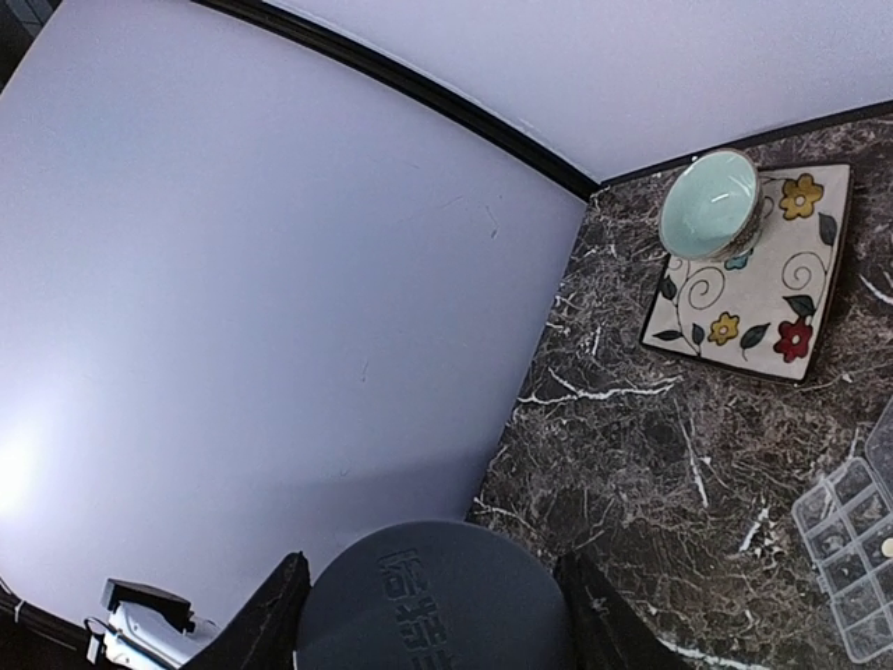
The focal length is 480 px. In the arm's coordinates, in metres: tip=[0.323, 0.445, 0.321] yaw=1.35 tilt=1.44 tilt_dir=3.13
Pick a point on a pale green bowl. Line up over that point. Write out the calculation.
Pale green bowl: at (712, 210)
Going straight down, the gripper lands at: (435, 578)
Gap right in the image ~ 0.086 m
Gap up in the image ~ 0.349 m
Image right, in the arm's axes = (cos(yaw), sin(yaw)) = (cos(1.35), sin(1.35)) = (0.219, 0.976)
Image up, in the arm's axes = (-sin(yaw), cos(yaw)) = (-0.976, 0.219)
Move = gap right * image right + gap up * image up = 0.086 * (0.219, 0.976) + 0.349 * (-0.976, 0.219) = (-0.322, 0.160) m
Goal = tip + move = (0.323, 0.445) + (-0.322, 0.160) = (0.001, 0.605) m
Distance to move = sqrt((-0.322)**2 + 0.160**2) = 0.360 m
Already lined up (within 0.02 m)? 0.360 >= 0.02, so no
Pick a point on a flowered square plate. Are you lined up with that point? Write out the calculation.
Flowered square plate: at (748, 313)
Going straight down, the gripper lands at: (435, 578)
Gap right in the image ~ 0.044 m
Gap up in the image ~ 0.257 m
Image right, in the arm's axes = (cos(yaw), sin(yaw)) = (cos(1.35), sin(1.35)) = (0.219, 0.976)
Image up, in the arm's axes = (-sin(yaw), cos(yaw)) = (-0.976, 0.219)
Move = gap right * image right + gap up * image up = 0.044 * (0.219, 0.976) + 0.257 * (-0.976, 0.219) = (-0.241, 0.099) m
Goal = tip + move = (0.323, 0.445) + (-0.241, 0.099) = (0.082, 0.544) m
Distance to move = sqrt((-0.241)**2 + 0.099**2) = 0.261 m
Lined up (within 0.02 m)? 0.261 >= 0.02, so no
